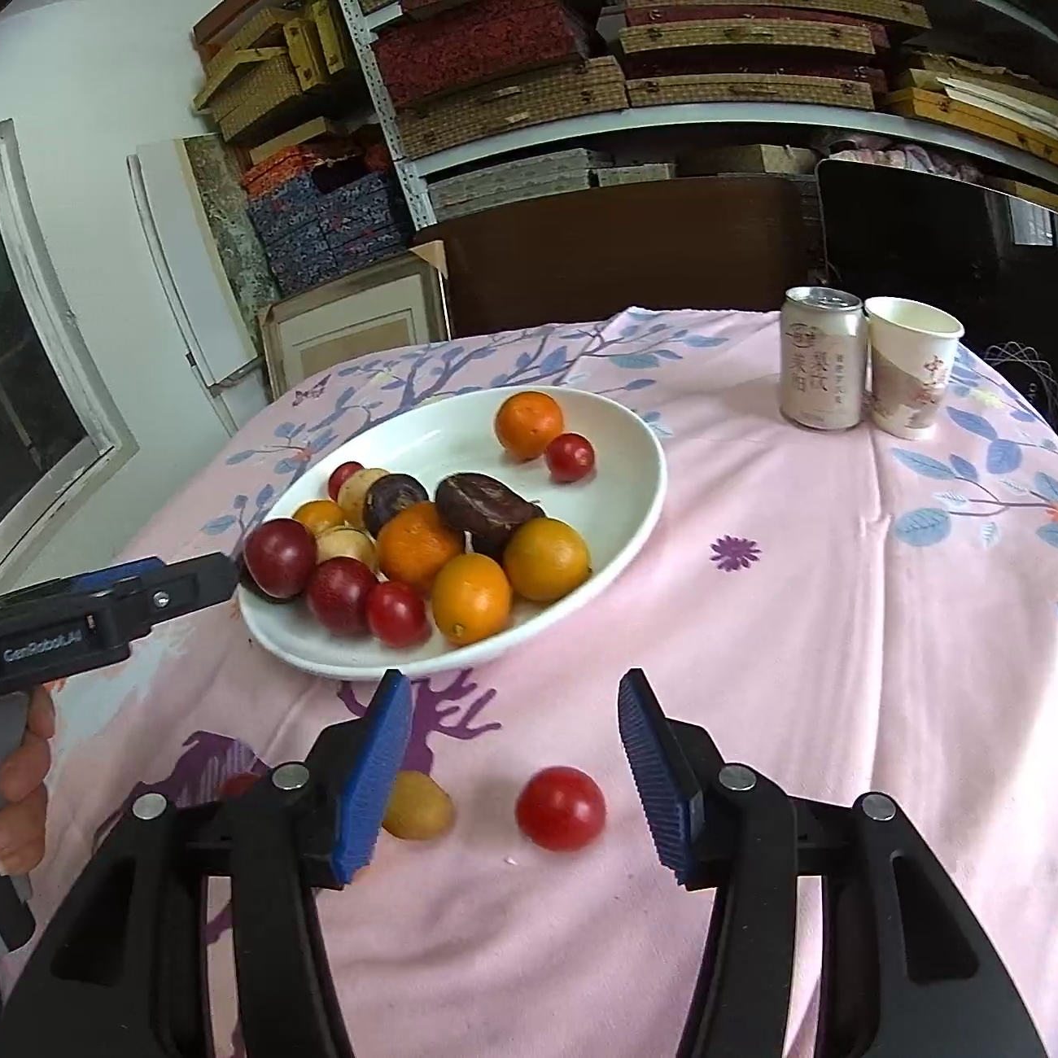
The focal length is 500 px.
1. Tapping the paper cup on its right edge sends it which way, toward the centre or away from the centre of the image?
Toward the centre
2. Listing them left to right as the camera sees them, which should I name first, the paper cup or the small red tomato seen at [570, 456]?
The small red tomato
